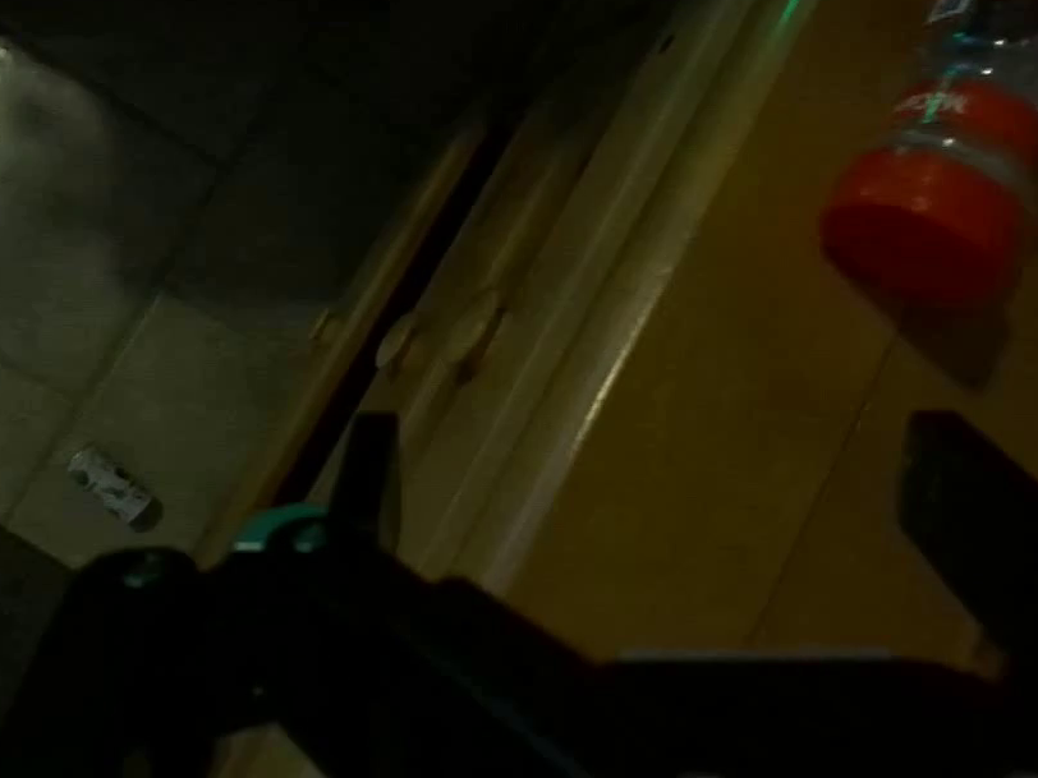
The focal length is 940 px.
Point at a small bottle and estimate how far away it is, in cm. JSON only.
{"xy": [99, 475], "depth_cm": 99.9}
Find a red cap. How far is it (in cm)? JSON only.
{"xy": [923, 220], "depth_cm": 25.8}
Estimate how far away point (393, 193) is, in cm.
110.7
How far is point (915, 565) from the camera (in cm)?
30.9
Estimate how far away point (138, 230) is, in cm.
103.5
